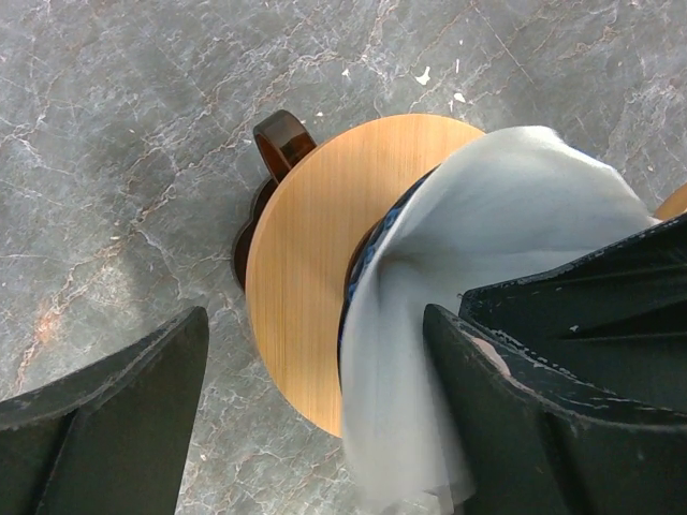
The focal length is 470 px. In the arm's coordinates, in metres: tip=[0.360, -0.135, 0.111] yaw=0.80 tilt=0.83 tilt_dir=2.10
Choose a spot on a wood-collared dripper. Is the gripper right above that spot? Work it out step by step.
Wood-collared dripper: at (308, 269)
Going straight down, the gripper lands at: (308, 312)
Gap right in the image ≈ 0.001 m
Gap up in the image ≈ 0.015 m
Image right, in the arm's axes = (cos(yaw), sin(yaw)) = (cos(0.80), sin(0.80)) = (0.697, 0.717)
Image up, in the arm's axes = (-sin(yaw), cos(yaw)) = (-0.717, 0.697)
Move = gap right · image right + gap up · image up = 0.001 · (0.697, 0.717) + 0.015 · (-0.717, 0.697) = (-0.010, 0.011) m
Target = tip + move = (0.360, -0.135) + (-0.010, 0.011) = (0.350, -0.124) m
Length of the move = √((-0.010)² + 0.011²) = 0.015 m
Lined up (within 0.02 m)? 0.015 < 0.02, so yes
